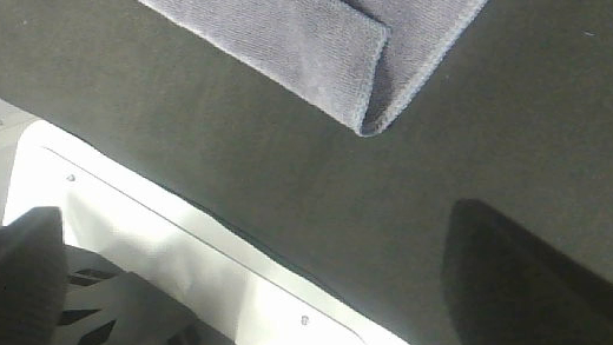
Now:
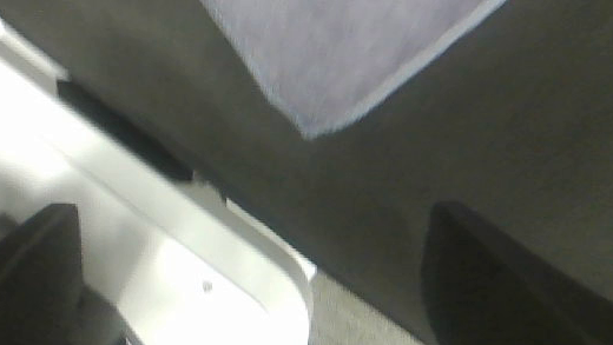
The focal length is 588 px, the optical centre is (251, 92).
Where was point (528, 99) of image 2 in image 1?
[465, 164]
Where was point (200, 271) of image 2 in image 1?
[297, 307]
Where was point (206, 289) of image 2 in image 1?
[304, 322]
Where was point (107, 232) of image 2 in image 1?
[213, 278]
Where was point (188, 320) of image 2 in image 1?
out of view
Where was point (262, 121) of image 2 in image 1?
[259, 206]
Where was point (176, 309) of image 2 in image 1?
[283, 341]
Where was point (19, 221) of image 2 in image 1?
[145, 278]
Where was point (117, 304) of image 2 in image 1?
[234, 339]
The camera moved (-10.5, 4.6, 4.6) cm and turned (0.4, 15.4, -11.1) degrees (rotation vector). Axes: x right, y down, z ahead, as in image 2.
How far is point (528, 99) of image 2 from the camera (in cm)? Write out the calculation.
Match in image 1: (465, 164)
Lens distortion: small
Corrected for the turn = (465, 164) rotated by (-0.4, -15.4, 11.1) degrees = (282, 187)
Shift in x = 282 − 528 = -246 px
Pixels from centre = 282 − 251 = 31 px
Depth = (focal length × move right − pixels from centre × move ahead) ÷ shift = (588 × (-10.5) − 31 × 4.6) ÷ (-246) = (-6174 − 142.6) ÷ (-246) = -6316.6 ÷ (-246) = 25.7 cm
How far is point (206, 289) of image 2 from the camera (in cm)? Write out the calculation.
Match in image 1: (304, 322)
Lens distortion: small
Corrected for the turn = (304, 322) rotated by (-0.4, -15.4, 11.1) degrees = (98, 322)
Shift in x = 98 − 206 = -108 px
Pixels from centre = 98 − 251 = -153 px
Depth = (focal length × move right − pixels from centre × move ahead) ÷ shift = (588 × (-10.5) − (-153) × 4.6) ÷ (-108) = (-6174 − (-703.8)) ÷ (-108) = -5470.2 ÷ (-108) = 50.6 cm
